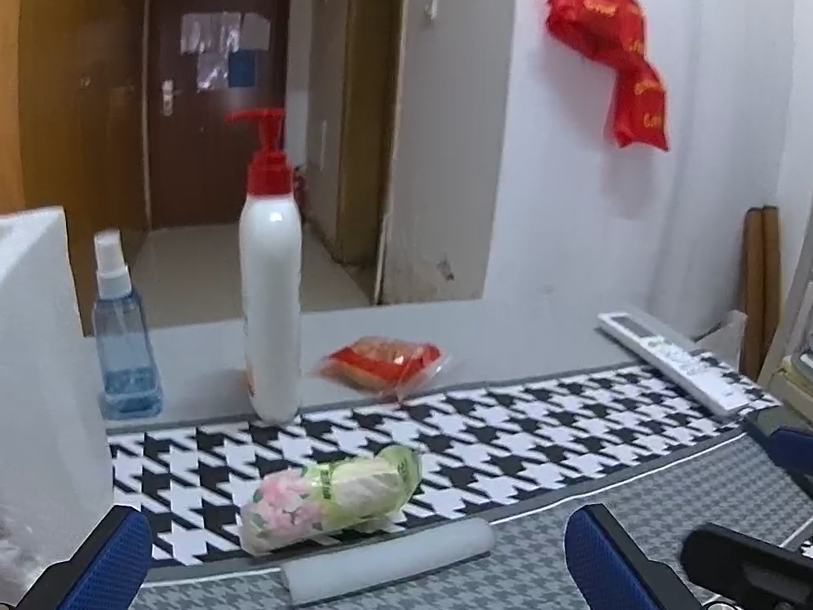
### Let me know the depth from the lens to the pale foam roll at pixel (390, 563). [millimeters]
227

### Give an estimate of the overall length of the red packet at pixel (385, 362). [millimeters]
82

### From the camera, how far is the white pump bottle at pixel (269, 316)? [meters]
0.295

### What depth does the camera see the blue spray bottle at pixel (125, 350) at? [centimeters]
31.0

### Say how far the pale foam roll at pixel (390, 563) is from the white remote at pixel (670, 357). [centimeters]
34.9

